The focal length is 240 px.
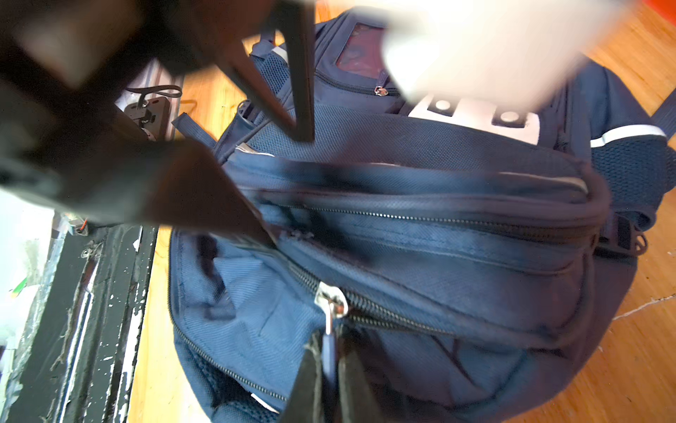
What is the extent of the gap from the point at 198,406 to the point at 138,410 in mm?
59

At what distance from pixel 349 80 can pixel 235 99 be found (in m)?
0.183

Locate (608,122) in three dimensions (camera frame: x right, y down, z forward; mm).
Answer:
(284, -77, 240)

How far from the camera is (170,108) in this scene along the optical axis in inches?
14.84

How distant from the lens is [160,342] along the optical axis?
23.6cm

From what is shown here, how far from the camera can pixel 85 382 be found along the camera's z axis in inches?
9.05

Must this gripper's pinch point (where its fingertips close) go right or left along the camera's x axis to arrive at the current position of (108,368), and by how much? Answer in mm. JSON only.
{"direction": "left", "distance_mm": 217}

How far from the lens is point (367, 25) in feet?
1.172

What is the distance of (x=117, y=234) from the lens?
294mm

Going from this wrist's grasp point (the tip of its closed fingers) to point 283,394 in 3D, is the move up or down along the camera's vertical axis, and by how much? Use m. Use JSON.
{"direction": "down", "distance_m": 0.065}

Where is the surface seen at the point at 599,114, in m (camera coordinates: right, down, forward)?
(0.283, -0.088, 0.248)

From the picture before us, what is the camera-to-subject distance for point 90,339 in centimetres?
24.6

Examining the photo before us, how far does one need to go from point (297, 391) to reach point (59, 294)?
365 millimetres

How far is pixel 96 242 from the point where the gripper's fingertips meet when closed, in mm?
347

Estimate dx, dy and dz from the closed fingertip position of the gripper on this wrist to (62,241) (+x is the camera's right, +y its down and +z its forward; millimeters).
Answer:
(-334, -5, 201)

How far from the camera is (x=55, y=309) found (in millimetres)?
261

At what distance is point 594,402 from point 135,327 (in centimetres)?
40.8

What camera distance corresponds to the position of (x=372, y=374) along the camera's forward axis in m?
0.127

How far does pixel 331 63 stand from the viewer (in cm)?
33.4

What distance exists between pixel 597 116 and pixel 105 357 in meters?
0.558

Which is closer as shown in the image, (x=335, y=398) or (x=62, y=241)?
(x=335, y=398)

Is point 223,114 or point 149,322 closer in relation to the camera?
point 149,322

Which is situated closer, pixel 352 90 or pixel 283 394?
pixel 283 394

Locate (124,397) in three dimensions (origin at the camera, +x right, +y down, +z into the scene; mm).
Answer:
(-191, 169, 220)

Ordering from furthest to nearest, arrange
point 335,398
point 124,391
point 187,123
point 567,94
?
1. point 187,123
2. point 567,94
3. point 124,391
4. point 335,398

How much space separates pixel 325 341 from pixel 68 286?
359mm

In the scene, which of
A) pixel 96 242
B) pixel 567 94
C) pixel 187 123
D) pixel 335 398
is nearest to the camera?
pixel 335 398
